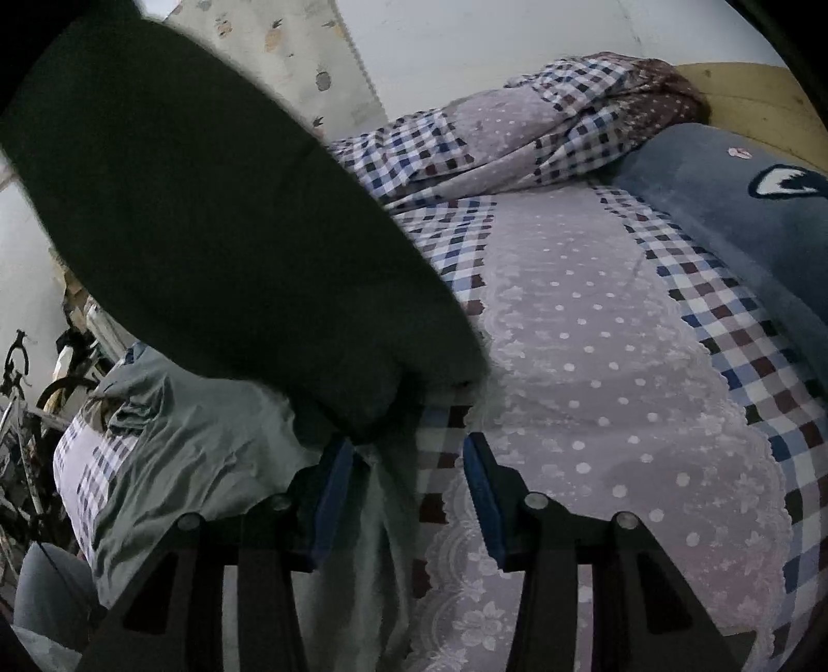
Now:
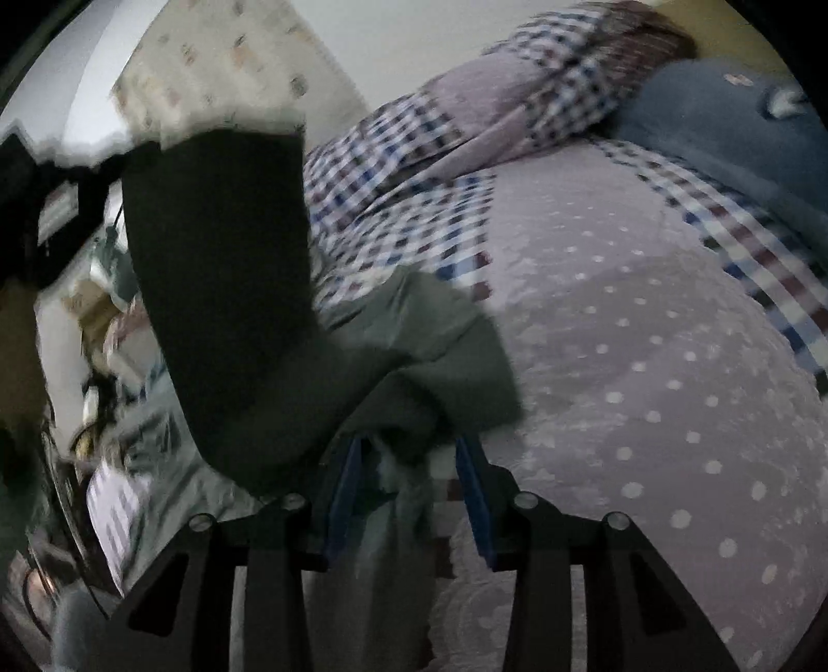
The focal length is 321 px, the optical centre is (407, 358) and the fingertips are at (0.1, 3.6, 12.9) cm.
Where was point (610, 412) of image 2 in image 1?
[569, 414]
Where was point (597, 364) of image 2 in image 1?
[563, 378]
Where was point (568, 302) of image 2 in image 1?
[546, 327]
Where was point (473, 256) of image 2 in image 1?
[470, 276]
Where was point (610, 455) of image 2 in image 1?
[567, 444]
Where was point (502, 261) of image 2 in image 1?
[494, 285]
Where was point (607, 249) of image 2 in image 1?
[585, 288]
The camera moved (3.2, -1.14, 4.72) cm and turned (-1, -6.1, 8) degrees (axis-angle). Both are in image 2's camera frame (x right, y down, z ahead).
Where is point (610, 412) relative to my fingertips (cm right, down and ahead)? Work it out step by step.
Same point in image 1: (569, 414)
Lens distortion: too large to triangulate
Estimated depth ≈ 15.8 cm
Right of the camera ≈ 11.9 cm
Down from the camera ≈ 3.2 cm
Offset = (right, down, depth) - fingertips = (11.9, 3.2, 15.8) - (0.1, 3.6, 12.9) = (11.8, -0.4, 2.9) cm
Would the fingertips close on that exact spot? no
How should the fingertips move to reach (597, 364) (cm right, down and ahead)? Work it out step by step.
Same point in image 1: (563, 378)
Lens distortion: too large to triangulate
Estimated depth ≈ 18.4 cm
Right of the camera ≈ 12.4 cm
Down from the camera ≈ 0.4 cm
Offset = (right, down, depth) - fingertips = (12.4, 0.4, 18.4) - (0.1, 3.6, 12.9) = (12.3, -3.2, 5.5) cm
Would the fingertips close on that exact spot? no
